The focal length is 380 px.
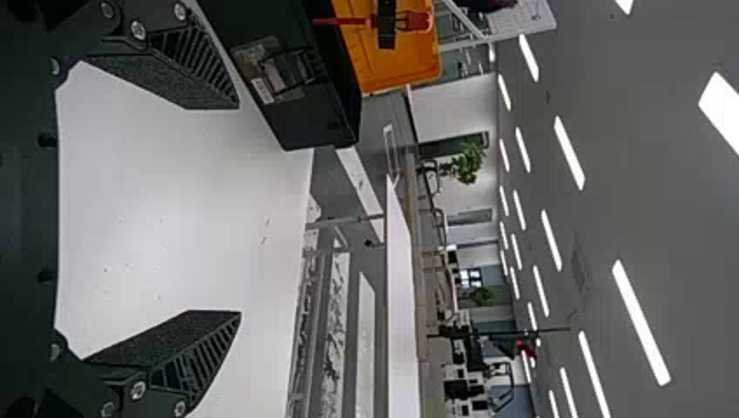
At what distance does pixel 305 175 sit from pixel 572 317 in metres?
7.016

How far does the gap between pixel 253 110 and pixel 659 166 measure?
12.008 ft

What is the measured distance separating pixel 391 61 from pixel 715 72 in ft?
8.707

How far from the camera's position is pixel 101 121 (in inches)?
13.99

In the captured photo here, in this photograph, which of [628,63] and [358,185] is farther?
[358,185]

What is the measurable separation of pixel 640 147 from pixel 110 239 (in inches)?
165.19

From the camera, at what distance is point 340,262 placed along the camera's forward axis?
3.299 m

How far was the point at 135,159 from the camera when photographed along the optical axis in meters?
0.388

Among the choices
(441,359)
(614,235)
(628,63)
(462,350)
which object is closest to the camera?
(628,63)

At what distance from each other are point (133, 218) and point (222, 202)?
152mm

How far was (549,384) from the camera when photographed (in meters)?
9.189

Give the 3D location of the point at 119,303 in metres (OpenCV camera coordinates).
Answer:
(-0.236, 0.089, 0.346)

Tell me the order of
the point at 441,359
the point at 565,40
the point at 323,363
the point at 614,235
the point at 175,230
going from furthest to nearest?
the point at 441,359 → the point at 565,40 → the point at 614,235 → the point at 323,363 → the point at 175,230

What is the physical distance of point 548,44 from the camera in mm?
5867

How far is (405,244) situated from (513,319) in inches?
470.44

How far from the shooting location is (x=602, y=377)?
17.608ft

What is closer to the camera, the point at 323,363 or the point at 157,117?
the point at 157,117

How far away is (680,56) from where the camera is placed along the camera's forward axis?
2.761 meters

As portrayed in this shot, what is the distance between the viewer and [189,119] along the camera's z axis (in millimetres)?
481

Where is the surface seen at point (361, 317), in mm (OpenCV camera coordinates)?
(-130, 1052, 3598)

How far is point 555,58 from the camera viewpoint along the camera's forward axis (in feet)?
18.571

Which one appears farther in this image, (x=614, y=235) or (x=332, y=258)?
(x=614, y=235)

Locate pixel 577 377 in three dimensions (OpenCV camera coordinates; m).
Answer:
(3.590, 3.017, 6.661)
